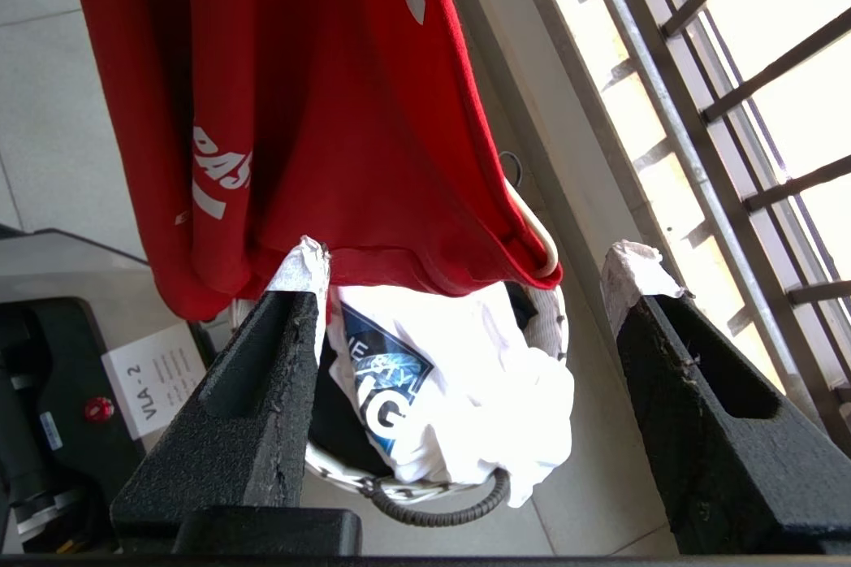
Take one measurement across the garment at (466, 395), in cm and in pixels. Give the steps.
Actual span ≈ 23.5 cm
Endpoints: (348, 398), (572, 394)
Span in pixels = √((572 - 348)² + (398 - 394)²) = 224 px
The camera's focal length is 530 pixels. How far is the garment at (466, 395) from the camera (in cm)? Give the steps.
Depth = focal length × actual span / span in pixels = 530 × 23.5 / 224 = 55.6 cm
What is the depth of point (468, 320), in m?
0.576
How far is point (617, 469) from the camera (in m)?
0.922
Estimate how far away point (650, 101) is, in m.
0.750
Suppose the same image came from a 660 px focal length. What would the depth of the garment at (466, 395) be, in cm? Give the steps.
Depth = focal length × actual span / span in pixels = 660 × 23.5 / 224 = 69.2 cm
